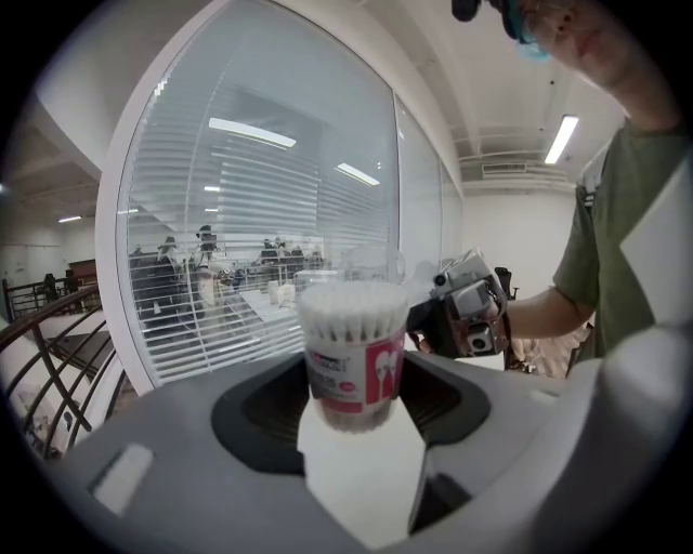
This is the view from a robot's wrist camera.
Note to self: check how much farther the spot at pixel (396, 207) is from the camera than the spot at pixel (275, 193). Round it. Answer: 45 cm
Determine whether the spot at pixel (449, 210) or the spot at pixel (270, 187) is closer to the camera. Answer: The spot at pixel (270, 187)
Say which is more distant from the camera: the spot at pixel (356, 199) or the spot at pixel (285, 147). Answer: The spot at pixel (356, 199)
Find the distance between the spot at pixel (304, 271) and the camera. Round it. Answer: 52 cm
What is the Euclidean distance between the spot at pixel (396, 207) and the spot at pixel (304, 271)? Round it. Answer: 65 cm
